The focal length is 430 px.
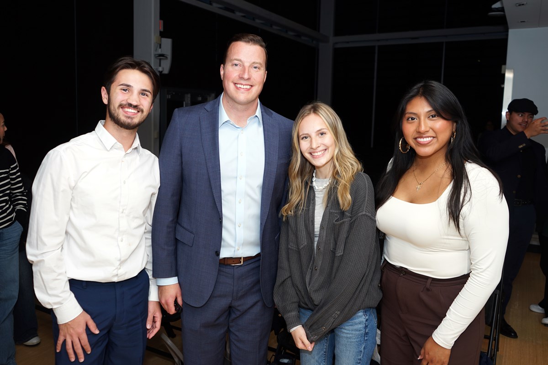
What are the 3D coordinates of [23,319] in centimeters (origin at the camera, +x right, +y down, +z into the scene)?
(-188, 103, 325)

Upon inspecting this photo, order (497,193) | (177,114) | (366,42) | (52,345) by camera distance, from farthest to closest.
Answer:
1. (366,42)
2. (52,345)
3. (177,114)
4. (497,193)

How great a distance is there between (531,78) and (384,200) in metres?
4.78

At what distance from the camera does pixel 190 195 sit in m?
1.88

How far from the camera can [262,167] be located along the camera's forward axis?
6.43ft

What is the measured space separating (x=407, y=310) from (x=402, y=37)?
358 inches

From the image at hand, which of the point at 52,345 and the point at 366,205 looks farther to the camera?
the point at 52,345

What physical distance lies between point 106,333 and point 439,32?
9.36 metres

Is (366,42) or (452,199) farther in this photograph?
(366,42)

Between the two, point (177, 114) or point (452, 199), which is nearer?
point (452, 199)

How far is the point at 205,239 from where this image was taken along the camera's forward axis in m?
1.86

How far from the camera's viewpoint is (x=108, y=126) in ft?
5.86

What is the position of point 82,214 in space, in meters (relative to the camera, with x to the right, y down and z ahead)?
(-0.75, 0.12, 1.70)

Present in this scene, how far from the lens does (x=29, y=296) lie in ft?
10.8

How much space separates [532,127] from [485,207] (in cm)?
251

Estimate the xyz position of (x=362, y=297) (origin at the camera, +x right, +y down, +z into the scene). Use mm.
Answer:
(357, 464, 1750)

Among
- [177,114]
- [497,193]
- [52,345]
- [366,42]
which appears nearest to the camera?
[497,193]

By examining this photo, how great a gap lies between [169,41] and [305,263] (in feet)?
15.7

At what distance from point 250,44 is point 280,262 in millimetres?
977

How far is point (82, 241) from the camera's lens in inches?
67.2

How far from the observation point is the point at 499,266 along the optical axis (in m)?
1.58

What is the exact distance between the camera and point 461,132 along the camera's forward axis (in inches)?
67.2

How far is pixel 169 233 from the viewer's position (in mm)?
1863
